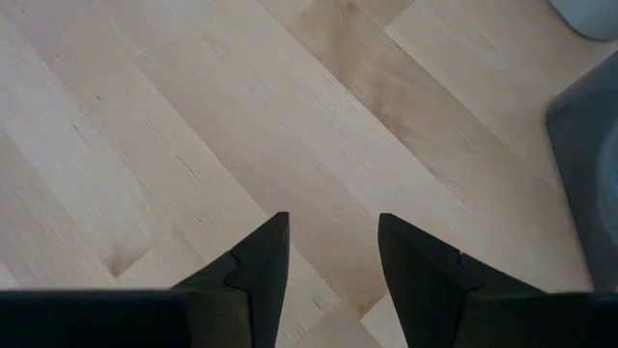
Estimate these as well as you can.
Q1. Estimate the distance from the camera to point [453, 24]. (Unit: centimetres) Number only.
A1. 21.2

Q2. Which is closer to the camera if you compare point [42, 243] and point [227, 315]?
A2. point [227, 315]

Q3. Which object lies further away from the lens, point [128, 106] or point [534, 264]?
A3. point [128, 106]

